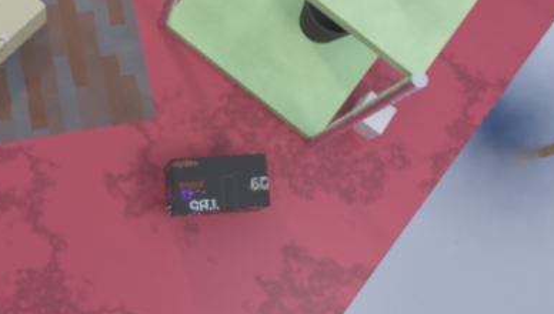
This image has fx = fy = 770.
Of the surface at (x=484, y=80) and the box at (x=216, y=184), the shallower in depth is the box at (x=216, y=184).
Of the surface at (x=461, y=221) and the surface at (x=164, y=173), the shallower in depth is the surface at (x=164, y=173).
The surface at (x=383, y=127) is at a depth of 107 centimeters.
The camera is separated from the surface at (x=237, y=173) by 97 centimeters.
